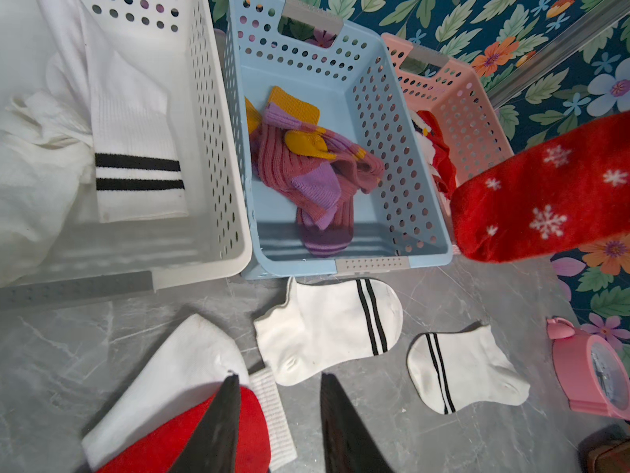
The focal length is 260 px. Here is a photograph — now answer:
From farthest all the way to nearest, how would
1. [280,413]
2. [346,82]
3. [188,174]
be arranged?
[346,82] → [188,174] → [280,413]

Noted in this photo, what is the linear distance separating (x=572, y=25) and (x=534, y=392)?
0.623 meters

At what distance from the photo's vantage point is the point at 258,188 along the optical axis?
293 mm

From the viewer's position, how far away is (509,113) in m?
0.678

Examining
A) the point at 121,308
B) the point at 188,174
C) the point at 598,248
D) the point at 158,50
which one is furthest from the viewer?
the point at 598,248

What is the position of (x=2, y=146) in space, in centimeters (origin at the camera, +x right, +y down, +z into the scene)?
(-22.3, -6.0, 16.4)

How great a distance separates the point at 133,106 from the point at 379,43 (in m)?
0.313

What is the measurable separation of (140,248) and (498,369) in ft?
1.501

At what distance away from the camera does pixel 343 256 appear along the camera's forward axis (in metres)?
0.322

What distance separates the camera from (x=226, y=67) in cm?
25.5

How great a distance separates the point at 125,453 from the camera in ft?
0.538

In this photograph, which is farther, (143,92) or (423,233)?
(423,233)

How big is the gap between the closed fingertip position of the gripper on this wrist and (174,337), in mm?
148

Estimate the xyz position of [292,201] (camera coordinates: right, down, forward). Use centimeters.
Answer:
(-2.8, -3.7, 29.9)

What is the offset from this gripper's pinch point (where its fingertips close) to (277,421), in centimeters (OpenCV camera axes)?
(-2.2, 9.9, 13.1)

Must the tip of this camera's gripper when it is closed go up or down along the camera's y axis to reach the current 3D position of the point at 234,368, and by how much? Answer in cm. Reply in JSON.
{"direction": "down", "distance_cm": 4.9}

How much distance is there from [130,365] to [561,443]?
21.88 inches

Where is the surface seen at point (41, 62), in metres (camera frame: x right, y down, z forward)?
(-0.256, -0.153, 0.219)

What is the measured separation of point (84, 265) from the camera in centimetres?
19.2

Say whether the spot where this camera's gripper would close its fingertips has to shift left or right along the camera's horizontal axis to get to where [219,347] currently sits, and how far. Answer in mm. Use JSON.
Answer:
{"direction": "left", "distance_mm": 67}

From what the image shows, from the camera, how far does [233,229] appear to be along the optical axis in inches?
7.92

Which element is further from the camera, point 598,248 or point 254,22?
point 598,248

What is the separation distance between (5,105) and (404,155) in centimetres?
39.4

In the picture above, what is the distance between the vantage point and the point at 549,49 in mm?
592

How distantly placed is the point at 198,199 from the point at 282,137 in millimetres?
108

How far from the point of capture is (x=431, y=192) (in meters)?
0.304

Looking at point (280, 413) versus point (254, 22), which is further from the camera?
point (254, 22)
